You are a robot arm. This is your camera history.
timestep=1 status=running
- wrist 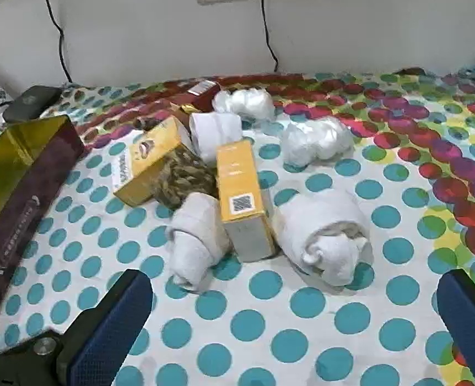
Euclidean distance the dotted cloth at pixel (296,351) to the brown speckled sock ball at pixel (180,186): 15.7 centimetres
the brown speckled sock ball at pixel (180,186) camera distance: 28.0 centimetres
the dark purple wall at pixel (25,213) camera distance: 32.7 centimetres
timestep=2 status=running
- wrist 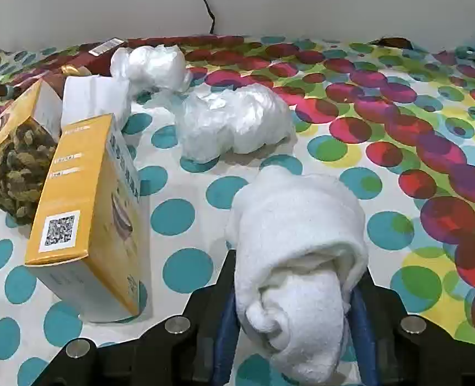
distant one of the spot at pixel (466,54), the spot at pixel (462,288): the spot at pixel (466,54)
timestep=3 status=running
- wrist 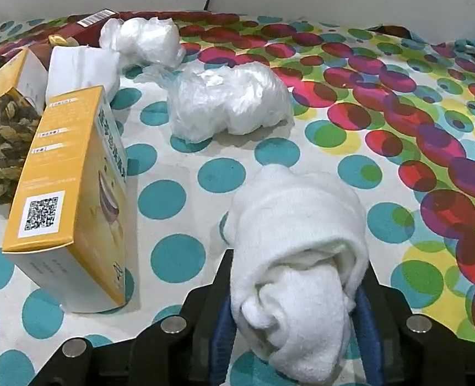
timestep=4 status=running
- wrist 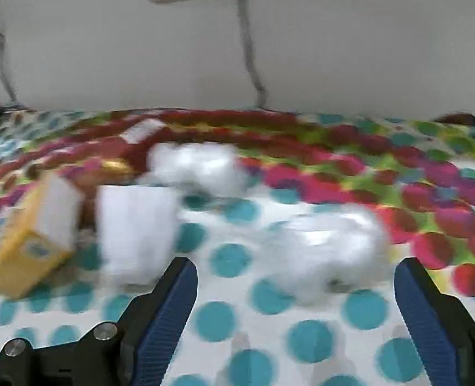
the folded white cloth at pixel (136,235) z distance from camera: 17.9 centimetres
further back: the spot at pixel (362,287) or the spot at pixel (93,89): the spot at pixel (93,89)
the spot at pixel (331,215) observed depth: 17.0 centimetres
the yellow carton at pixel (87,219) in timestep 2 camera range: 11.8 centimetres
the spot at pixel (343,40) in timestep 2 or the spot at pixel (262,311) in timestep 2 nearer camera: the spot at pixel (262,311) in timestep 2
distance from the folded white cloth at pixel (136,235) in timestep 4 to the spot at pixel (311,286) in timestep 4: 9.6 centimetres
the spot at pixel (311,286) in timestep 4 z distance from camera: 16.1 centimetres
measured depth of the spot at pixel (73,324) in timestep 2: 14.3 centimetres
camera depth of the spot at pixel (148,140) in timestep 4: 27.0 centimetres
